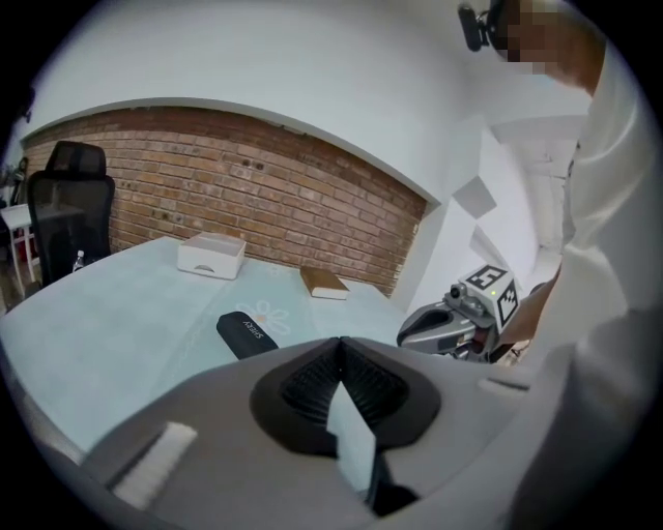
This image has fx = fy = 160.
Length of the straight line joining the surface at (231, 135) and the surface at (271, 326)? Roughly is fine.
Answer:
0.88 metres
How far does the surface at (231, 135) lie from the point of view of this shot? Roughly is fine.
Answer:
0.55 metres
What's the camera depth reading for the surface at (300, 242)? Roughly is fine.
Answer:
0.82 metres
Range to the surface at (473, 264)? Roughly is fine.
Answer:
1.35 metres
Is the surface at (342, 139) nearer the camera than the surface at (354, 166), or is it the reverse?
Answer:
the surface at (342, 139)
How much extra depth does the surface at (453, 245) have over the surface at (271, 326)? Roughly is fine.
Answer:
0.55 metres
